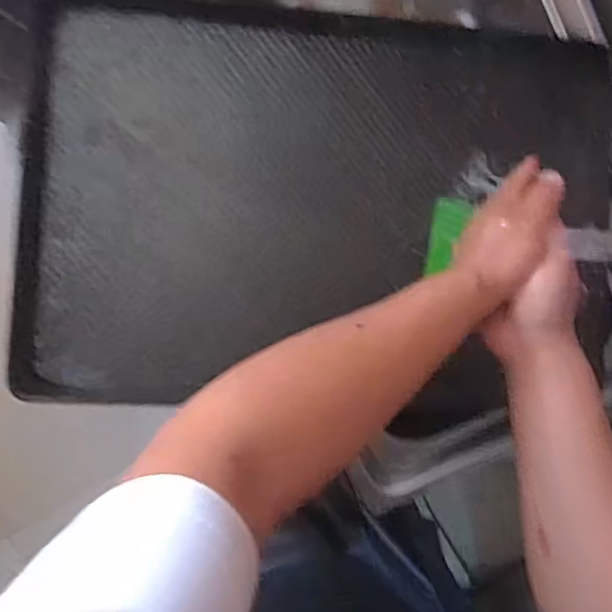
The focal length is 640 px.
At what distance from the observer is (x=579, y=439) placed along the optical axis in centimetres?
45.1

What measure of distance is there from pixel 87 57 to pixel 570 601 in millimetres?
622

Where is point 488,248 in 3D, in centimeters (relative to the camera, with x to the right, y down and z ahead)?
(14.3, -4.5, 48.1)

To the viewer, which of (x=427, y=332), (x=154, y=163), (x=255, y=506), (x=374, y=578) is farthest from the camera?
(x=154, y=163)

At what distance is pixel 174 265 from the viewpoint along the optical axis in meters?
0.67

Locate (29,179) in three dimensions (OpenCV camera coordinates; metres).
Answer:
(-0.263, -0.124, 0.631)

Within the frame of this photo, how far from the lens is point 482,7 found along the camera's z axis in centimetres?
78.4

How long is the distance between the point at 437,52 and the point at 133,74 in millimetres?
320

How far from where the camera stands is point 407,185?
672 millimetres

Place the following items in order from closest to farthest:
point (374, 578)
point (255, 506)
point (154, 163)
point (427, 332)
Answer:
point (255, 506)
point (427, 332)
point (374, 578)
point (154, 163)

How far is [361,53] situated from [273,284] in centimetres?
26.4

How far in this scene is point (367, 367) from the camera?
42.5 centimetres

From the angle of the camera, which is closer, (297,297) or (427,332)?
(427,332)

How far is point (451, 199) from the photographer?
0.65 metres

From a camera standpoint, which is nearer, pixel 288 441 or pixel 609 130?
pixel 288 441

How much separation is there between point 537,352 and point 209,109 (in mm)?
405

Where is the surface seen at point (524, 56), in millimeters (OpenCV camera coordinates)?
(237, -272, 647)

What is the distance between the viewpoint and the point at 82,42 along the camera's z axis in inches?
24.44

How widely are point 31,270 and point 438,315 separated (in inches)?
15.99

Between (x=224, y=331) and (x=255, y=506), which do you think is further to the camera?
(x=224, y=331)

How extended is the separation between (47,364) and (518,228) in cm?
45.6

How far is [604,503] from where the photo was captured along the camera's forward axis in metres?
0.44

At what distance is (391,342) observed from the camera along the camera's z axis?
431 mm
